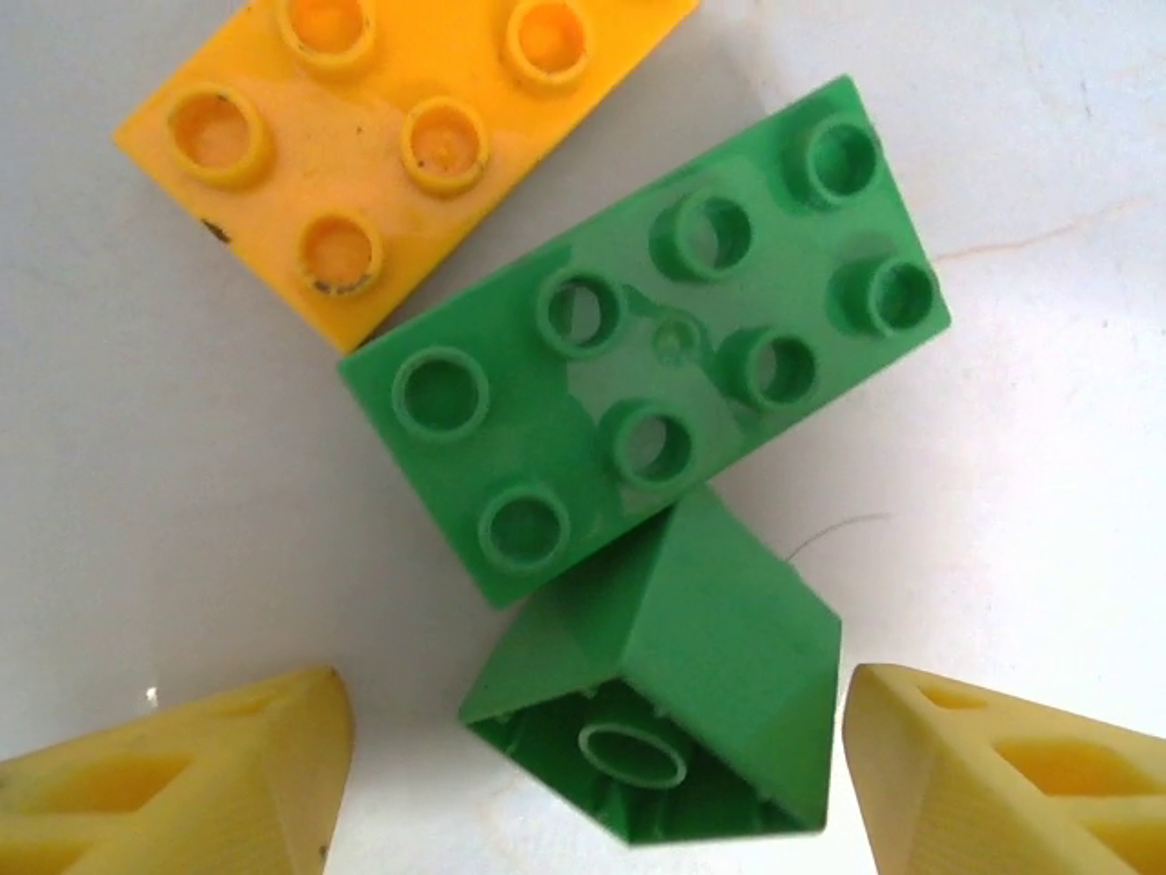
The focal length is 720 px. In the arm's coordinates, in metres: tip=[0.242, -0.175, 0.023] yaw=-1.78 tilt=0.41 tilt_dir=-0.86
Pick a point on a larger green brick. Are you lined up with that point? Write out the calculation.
Larger green brick: pixel (549, 409)
Spot straight below the gripper: (595, 703)
Offset right in the image ≈ -0.007 m
Offset up in the image ≈ 0.039 m
Image right, in the arm's axes = (cos(yaw), sin(yaw)) = (cos(-1.78), sin(-1.78)) = (-0.208, -0.978)
Image up, in the arm's axes = (-sin(yaw), cos(yaw)) = (0.978, -0.208)
Move = offset right * image right + offset up * image up = -0.007 * (-0.208, -0.978) + 0.039 * (0.978, -0.208) = (0.040, -0.001) m
Target = tip + move = (0.242, -0.175) + (0.040, -0.001) = (0.282, -0.176) m
Length of the move = sqrt(0.040^2 + (-0.001)^2) = 0.040 m
Lined up (within 0.02 m)? 0.040 >= 0.02, so no
